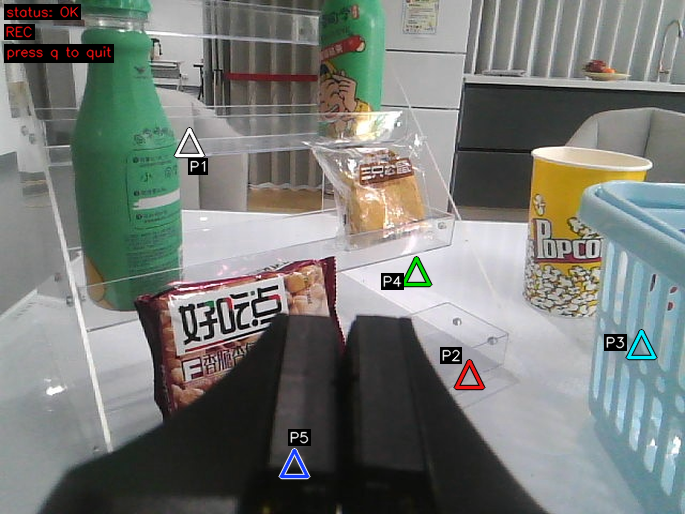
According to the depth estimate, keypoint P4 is 716 millimeters from the camera.
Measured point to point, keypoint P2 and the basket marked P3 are 175 millimeters apart.
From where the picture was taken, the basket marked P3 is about 339 millimeters away.
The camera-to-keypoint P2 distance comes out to 486 millimeters.
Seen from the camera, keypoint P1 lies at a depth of 423 millimeters.
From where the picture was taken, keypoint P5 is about 70 millimeters away.
